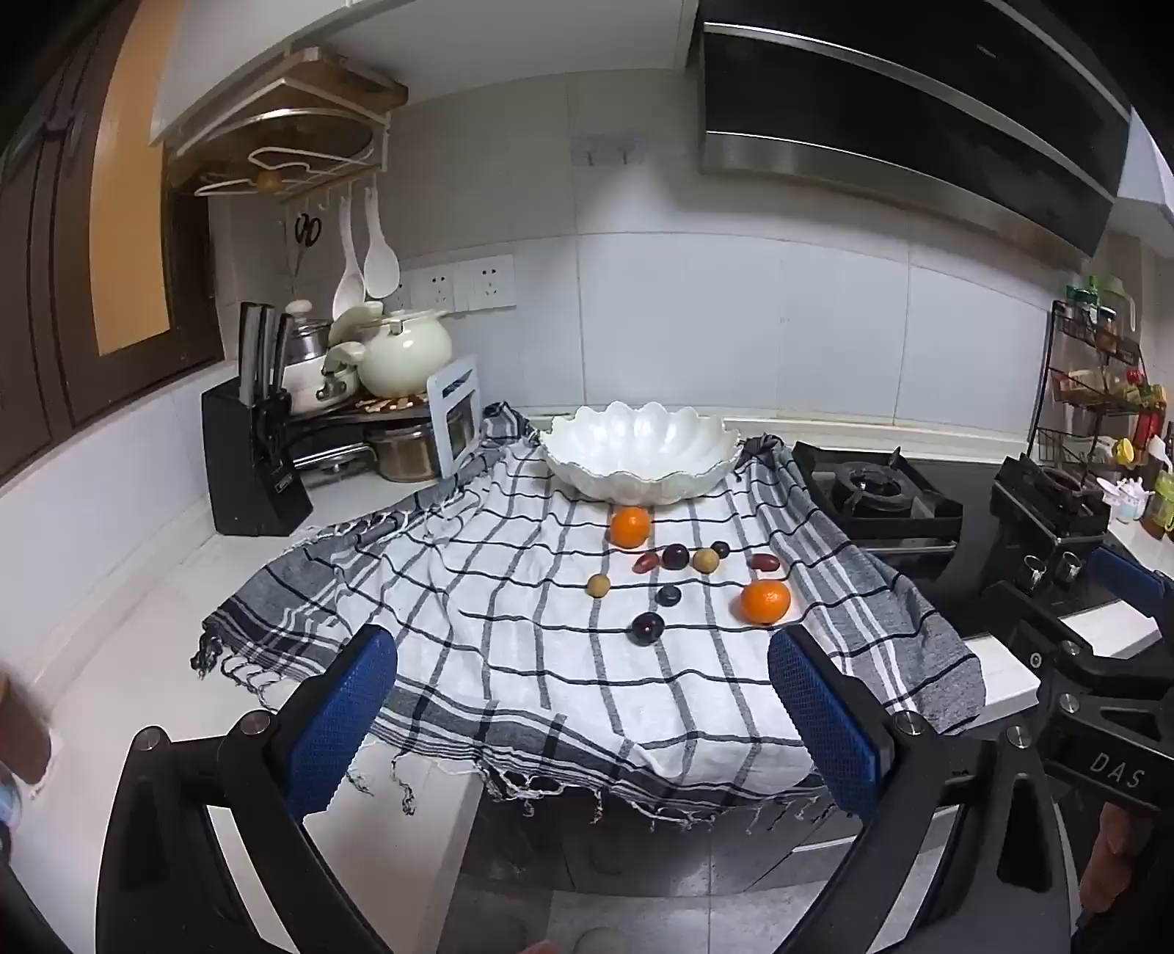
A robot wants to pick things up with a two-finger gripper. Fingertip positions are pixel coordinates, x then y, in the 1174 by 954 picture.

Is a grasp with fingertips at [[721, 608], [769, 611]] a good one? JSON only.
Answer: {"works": false, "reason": "finger_hits_object"}

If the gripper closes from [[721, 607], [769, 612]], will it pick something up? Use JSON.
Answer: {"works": false, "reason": "finger_hits_object"}

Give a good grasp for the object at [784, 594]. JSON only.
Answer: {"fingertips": [[723, 622], [792, 594]]}

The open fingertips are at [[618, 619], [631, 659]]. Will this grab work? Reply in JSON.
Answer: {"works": false, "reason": "slips"}

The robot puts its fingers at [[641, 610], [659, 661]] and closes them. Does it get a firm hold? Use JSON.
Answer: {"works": true}

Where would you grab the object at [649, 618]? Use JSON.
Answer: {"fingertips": [[621, 639], [674, 629]]}

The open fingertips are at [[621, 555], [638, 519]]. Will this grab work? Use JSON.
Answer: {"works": false, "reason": "blocked"}

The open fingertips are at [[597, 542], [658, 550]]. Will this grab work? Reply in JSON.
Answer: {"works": false, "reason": "slips"}

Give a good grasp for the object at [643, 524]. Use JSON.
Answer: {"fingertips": [[598, 542], [660, 529]]}

